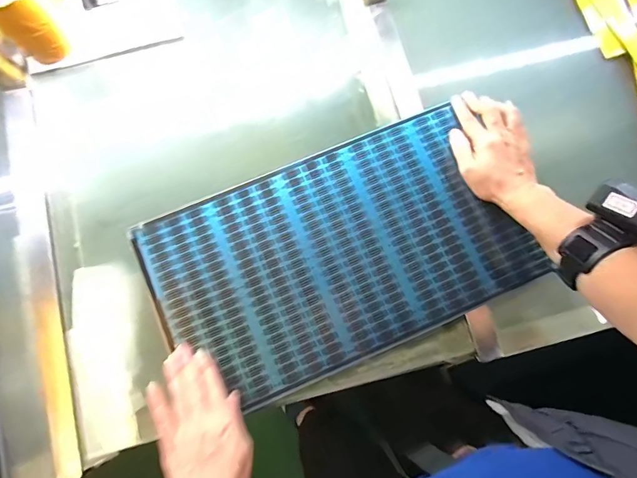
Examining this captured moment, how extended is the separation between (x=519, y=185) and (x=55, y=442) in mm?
619

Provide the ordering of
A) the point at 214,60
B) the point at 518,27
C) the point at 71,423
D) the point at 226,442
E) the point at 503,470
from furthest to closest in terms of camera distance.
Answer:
the point at 518,27, the point at 214,60, the point at 71,423, the point at 226,442, the point at 503,470

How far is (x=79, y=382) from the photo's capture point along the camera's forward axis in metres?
0.427

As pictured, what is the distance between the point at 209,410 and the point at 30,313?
255mm

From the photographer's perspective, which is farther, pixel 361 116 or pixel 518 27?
pixel 518 27

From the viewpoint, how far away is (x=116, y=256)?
45.3 centimetres

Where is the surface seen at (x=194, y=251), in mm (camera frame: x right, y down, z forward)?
(-154, 14, 442)

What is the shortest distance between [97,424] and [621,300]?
0.565 metres

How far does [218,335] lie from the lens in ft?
1.420

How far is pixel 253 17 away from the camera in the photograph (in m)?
0.502

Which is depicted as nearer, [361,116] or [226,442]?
[226,442]

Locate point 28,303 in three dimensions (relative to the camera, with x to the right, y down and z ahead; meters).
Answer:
(-0.356, 0.078, 0.430)

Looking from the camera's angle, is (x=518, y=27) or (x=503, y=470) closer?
(x=503, y=470)

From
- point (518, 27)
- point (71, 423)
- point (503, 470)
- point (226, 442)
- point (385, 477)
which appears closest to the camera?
point (503, 470)

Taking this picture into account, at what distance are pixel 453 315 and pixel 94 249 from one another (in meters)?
0.455

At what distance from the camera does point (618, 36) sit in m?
0.519

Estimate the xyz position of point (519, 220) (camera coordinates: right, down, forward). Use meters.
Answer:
(0.237, -0.024, 0.436)

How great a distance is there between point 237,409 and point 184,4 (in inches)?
21.48

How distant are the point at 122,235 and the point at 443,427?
757 millimetres

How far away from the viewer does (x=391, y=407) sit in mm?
845

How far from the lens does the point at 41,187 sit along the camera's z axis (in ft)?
1.444

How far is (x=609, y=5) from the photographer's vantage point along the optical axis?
1.702 feet

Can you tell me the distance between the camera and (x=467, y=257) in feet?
1.517
